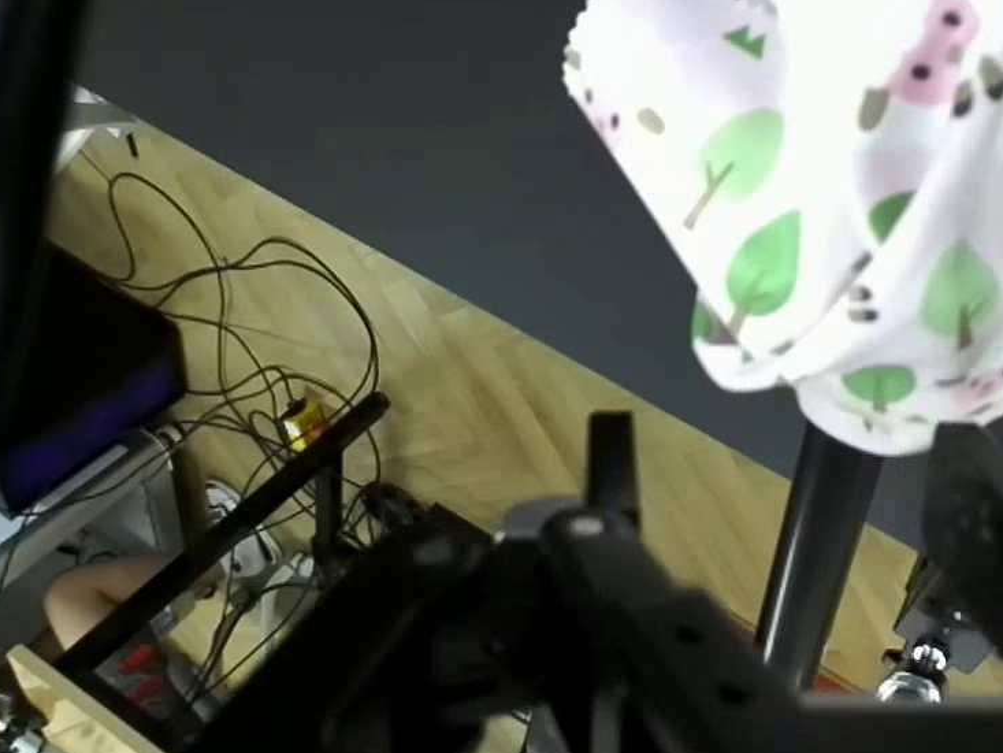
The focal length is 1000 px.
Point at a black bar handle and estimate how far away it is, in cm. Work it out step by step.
Location: (818, 548)
Edge pixels: (776, 547), (849, 569)
Size in pixels = sqrt((849 - 776)**2 + (569 - 547)**2) = 76 px
Real size ~ 2.0 cm
Depth = focal length * real size / size in pixels = 1000 * 2.0 / 76 = 26.3 cm
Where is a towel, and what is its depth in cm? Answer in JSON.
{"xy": [942, 166], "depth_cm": 14.9}
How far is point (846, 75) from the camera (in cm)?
15.0
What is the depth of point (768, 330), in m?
0.17
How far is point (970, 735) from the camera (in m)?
0.09
